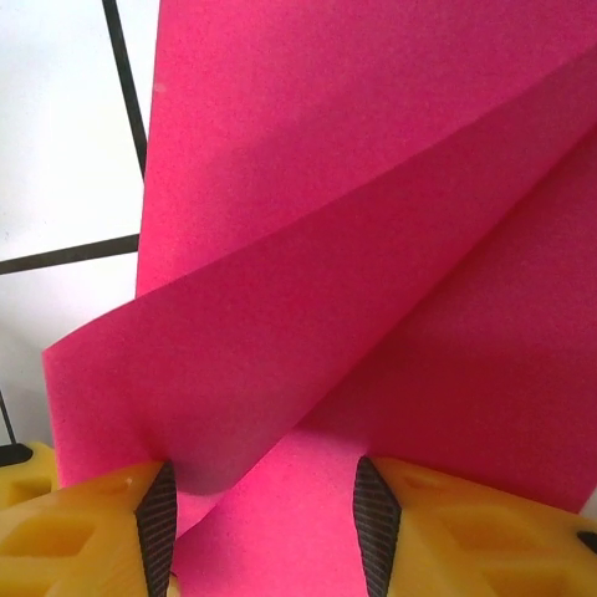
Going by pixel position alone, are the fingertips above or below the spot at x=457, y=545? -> above
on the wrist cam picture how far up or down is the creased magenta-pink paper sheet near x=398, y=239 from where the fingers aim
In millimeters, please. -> 48 mm up
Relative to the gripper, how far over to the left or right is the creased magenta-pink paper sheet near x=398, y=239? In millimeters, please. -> 20 mm right
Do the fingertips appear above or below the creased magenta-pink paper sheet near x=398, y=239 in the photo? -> below
